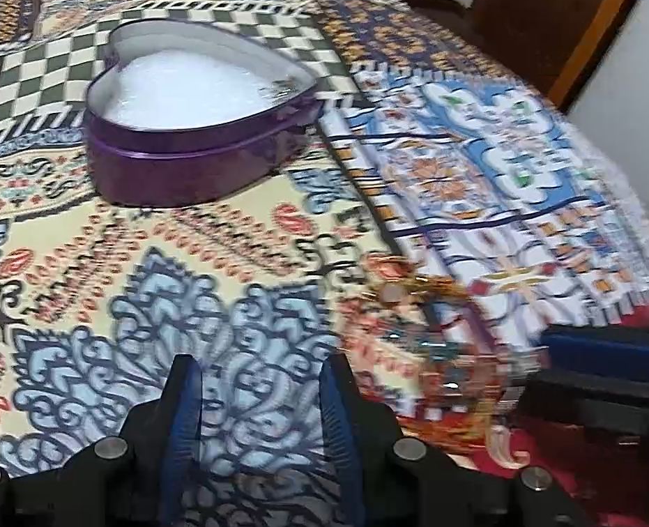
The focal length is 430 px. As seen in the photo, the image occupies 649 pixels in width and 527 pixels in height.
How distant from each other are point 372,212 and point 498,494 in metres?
0.127

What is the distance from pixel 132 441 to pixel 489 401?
10.8 centimetres

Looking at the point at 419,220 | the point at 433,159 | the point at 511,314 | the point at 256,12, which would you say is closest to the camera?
the point at 511,314

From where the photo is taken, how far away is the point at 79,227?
14.3 cm

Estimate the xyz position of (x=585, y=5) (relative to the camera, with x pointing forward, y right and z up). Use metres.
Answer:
(1.287, 1.126, 1.038)

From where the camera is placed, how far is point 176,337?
125mm

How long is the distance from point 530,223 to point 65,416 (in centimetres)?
21.7

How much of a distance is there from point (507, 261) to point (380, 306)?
0.070 m

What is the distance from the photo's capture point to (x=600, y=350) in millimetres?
113

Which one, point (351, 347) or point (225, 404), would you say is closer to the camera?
point (225, 404)

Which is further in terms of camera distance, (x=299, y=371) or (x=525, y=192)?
(x=525, y=192)

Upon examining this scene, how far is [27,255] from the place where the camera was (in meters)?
0.129

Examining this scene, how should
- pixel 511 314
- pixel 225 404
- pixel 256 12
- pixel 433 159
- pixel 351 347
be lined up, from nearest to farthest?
1. pixel 225 404
2. pixel 351 347
3. pixel 511 314
4. pixel 433 159
5. pixel 256 12

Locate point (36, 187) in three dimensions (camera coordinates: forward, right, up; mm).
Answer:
(149, -121, 33)

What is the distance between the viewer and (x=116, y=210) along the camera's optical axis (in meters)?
0.146

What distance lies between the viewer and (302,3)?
0.931ft

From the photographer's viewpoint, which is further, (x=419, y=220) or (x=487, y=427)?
(x=419, y=220)

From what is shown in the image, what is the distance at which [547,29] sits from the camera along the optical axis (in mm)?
1500

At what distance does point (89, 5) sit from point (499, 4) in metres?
1.992

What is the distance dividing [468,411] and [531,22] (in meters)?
2.037

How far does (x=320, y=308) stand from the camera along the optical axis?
142 mm

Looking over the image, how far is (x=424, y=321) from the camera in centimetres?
14.8

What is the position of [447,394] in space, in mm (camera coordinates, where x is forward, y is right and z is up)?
(132, 41, -42)
